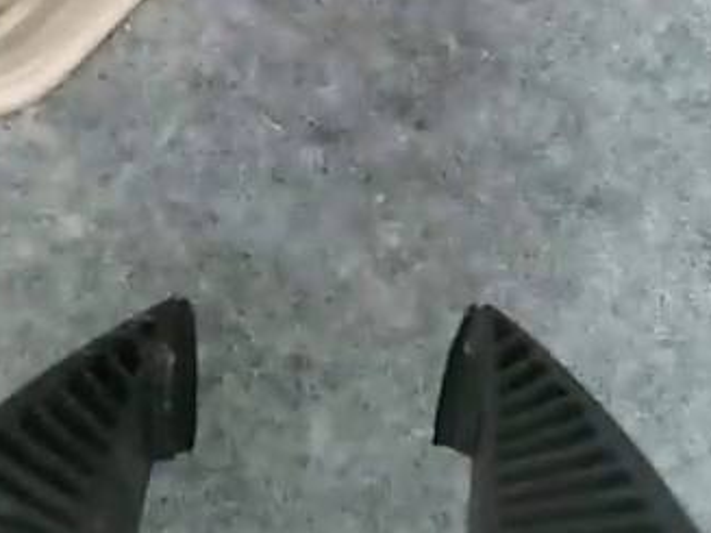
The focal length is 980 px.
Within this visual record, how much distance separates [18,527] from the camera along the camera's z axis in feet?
0.295

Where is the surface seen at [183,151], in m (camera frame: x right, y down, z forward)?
(-0.027, -0.018, 0.151)

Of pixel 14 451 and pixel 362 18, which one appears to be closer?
pixel 14 451

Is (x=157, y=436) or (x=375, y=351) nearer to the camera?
(x=157, y=436)

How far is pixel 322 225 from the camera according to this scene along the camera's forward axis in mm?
157

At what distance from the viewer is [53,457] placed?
0.325ft

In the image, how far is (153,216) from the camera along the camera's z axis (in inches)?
5.84

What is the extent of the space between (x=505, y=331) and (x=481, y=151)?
48 millimetres

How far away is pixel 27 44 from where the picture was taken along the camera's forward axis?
0.133 m

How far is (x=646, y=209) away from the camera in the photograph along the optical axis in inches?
6.93

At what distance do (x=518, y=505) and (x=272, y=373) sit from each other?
0.061m

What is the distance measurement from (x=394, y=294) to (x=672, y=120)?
0.062 metres

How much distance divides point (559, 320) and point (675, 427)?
0.026 m

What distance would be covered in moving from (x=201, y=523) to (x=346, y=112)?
67 millimetres

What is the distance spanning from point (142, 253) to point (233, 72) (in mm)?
33

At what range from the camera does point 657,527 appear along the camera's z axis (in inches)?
3.79

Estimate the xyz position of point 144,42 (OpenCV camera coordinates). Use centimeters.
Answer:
(-3.3, -3.5, 15.1)

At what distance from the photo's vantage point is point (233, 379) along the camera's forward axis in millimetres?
150

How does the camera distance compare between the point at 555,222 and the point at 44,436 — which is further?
the point at 555,222

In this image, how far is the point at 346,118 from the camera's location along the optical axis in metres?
0.160

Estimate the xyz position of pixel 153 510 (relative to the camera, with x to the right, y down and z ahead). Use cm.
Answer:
(-2.9, 3.5, 14.5)
